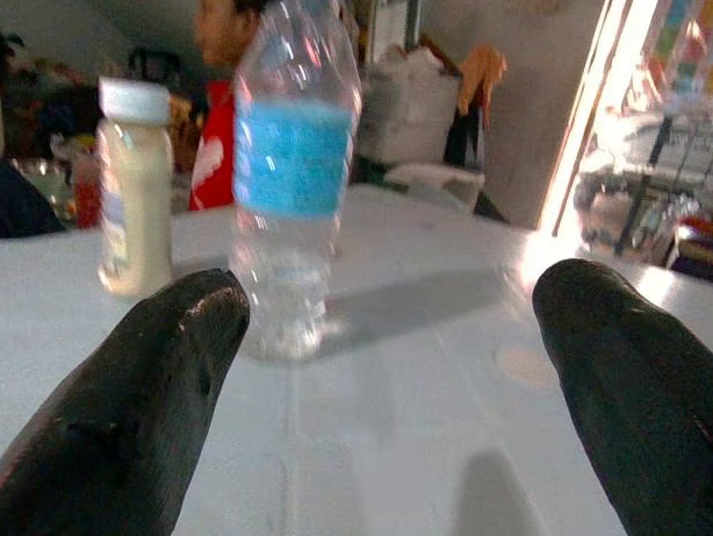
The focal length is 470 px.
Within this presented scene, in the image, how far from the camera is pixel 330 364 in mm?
290

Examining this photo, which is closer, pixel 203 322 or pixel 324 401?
pixel 203 322

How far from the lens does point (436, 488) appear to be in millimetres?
211

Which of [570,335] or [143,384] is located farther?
[570,335]

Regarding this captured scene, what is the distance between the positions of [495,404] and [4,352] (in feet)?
0.917

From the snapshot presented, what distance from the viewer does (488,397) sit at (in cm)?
28.3

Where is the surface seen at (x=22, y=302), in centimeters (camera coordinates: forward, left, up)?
(30.8, 22.2, -2.3)

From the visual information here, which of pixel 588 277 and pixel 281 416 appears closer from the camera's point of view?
pixel 588 277

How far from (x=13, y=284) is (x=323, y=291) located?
0.237 metres

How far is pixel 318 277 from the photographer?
9.66 inches

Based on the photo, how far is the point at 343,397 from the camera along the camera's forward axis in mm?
263

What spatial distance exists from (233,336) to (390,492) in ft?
0.477

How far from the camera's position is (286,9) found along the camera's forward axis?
211 millimetres

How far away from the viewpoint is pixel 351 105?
225 millimetres

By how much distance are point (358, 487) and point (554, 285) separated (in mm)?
148

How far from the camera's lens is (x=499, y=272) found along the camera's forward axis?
50.3 cm

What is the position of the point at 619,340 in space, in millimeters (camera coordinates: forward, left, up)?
(75, -42, -11)
